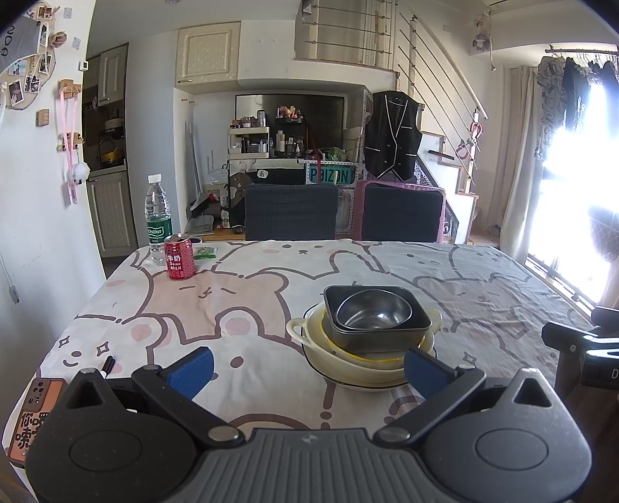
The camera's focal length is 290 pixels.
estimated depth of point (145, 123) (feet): 6
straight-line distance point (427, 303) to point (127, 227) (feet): 8
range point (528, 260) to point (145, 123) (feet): 13
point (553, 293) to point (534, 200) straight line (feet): 8
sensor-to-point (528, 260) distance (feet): 8
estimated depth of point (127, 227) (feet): 7
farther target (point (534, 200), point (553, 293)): point (534, 200)
